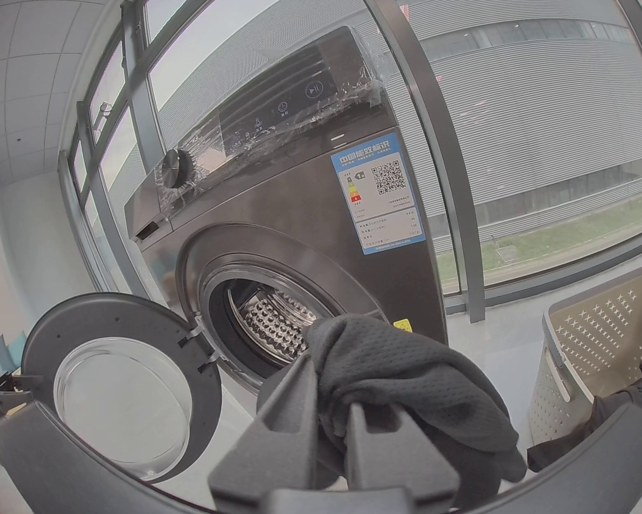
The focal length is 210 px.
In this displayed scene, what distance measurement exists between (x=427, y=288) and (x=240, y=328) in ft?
1.47

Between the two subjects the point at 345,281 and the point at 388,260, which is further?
the point at 345,281

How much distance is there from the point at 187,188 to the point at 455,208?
73.3 centimetres

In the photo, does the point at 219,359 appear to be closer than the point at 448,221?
Yes

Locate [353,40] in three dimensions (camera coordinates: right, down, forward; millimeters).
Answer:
(29, -206, 142)

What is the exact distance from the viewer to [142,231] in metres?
0.38

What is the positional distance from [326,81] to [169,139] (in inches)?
59.94

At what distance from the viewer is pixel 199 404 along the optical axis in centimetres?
41.2

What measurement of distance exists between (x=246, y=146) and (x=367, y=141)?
0.442ft

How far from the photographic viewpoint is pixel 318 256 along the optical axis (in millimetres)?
258

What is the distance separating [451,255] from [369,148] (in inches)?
32.53

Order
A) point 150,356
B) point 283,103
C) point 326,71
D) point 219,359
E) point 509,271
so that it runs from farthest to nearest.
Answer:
1. point 509,271
2. point 219,359
3. point 150,356
4. point 283,103
5. point 326,71

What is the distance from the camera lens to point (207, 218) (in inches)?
11.49

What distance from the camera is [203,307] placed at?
41.2 cm

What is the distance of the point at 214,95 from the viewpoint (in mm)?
886

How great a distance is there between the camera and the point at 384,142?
0.583ft

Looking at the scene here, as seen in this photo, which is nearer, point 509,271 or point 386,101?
point 386,101

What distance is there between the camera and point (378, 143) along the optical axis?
0.591 feet

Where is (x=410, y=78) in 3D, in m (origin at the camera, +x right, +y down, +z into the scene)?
(0.290, -0.576, 0.519)

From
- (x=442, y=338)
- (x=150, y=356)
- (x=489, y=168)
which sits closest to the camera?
(x=442, y=338)

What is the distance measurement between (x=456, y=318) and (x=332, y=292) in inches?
33.23

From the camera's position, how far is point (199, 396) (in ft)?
1.36

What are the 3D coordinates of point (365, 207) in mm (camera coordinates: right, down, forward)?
(45, -50, 210)
